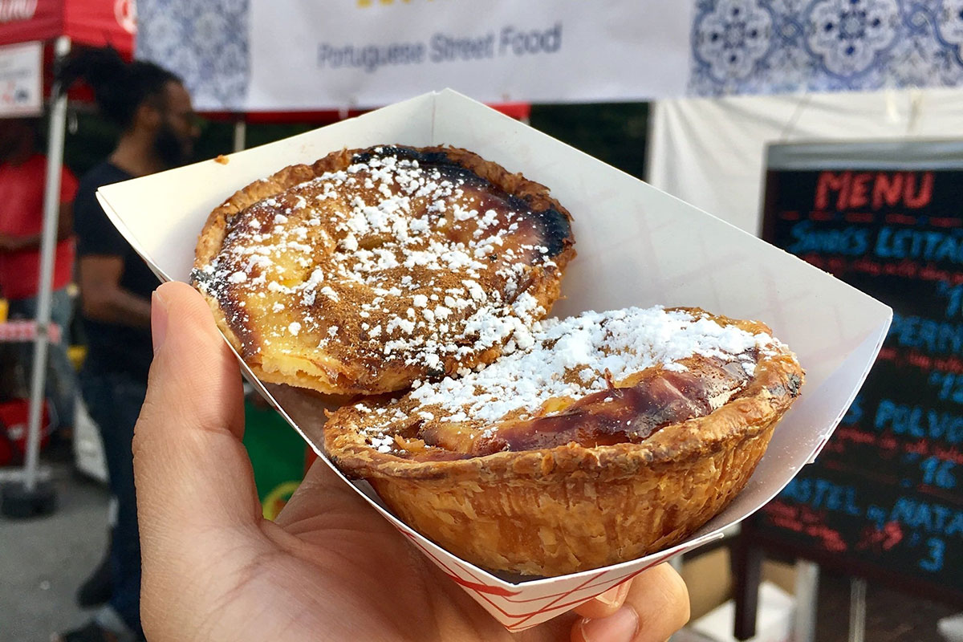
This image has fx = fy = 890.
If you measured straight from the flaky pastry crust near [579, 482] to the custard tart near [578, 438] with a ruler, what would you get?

They're about 0.7 cm apart.

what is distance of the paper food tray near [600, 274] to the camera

Close to 20.5 cm.

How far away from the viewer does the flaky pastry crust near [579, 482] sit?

13.3 cm from the camera.

